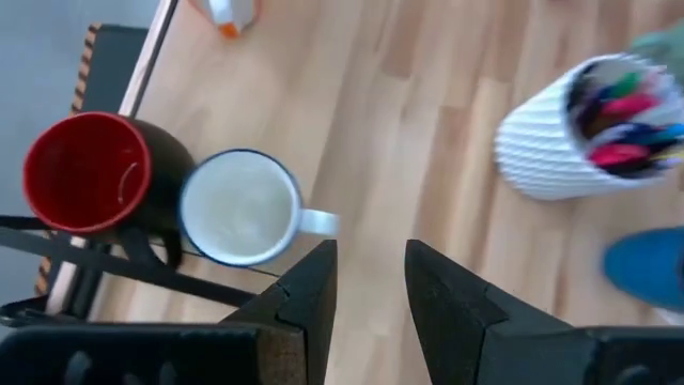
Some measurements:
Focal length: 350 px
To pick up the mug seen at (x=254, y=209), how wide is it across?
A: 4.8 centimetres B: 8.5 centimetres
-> B
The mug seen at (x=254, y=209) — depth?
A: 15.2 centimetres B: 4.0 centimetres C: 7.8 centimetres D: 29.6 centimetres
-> D
